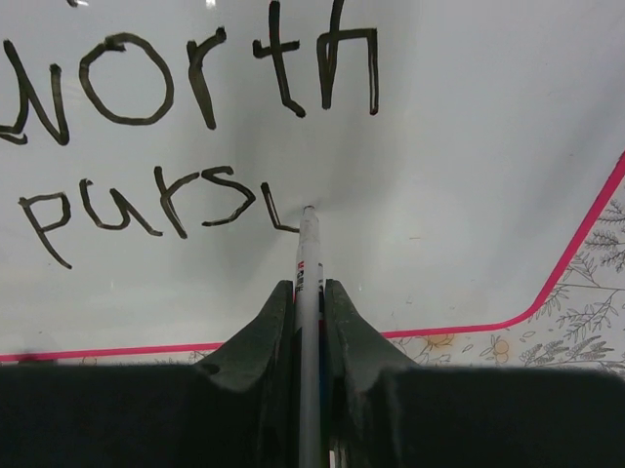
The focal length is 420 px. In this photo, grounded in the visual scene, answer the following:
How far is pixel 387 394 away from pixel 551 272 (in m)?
0.238

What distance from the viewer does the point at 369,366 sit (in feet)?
0.254

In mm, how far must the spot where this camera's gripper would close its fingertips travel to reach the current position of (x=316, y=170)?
54

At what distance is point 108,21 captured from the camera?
131 millimetres

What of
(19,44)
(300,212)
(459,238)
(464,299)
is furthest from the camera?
(464,299)

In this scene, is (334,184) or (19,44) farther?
(334,184)

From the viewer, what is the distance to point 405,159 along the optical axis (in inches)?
6.94

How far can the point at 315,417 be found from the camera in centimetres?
8.7

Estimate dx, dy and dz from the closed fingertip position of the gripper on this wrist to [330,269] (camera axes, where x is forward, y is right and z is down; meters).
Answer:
(0.071, 0.010, -0.001)

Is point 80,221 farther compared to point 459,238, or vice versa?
point 459,238

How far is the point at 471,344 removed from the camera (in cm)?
29.4

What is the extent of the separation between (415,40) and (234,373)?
125 mm

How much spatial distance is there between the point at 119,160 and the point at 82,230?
4.5 centimetres

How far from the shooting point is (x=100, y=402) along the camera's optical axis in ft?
0.106

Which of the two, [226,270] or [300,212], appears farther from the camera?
[226,270]

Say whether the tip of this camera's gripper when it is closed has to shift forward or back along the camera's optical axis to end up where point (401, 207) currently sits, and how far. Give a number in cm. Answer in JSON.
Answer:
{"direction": "forward", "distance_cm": 4.5}

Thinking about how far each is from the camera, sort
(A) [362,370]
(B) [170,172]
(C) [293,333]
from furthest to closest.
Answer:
(B) [170,172], (C) [293,333], (A) [362,370]

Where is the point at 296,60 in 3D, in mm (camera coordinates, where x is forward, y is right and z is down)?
(145, -6, -59)

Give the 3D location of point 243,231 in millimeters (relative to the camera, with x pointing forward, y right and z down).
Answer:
(196, -32, -1)

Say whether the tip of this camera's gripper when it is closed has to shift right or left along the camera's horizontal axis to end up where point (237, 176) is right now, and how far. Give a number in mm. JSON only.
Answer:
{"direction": "left", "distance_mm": 30}

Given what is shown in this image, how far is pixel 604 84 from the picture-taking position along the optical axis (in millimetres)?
160

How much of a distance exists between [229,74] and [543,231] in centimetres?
17.0

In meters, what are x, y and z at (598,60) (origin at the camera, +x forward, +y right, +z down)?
(0.154, 0.104, -0.063)

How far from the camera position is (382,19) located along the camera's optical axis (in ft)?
0.453

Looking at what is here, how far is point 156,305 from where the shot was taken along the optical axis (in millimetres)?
228

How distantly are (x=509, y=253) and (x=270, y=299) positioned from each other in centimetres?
15.5

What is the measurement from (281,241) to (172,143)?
0.223ft
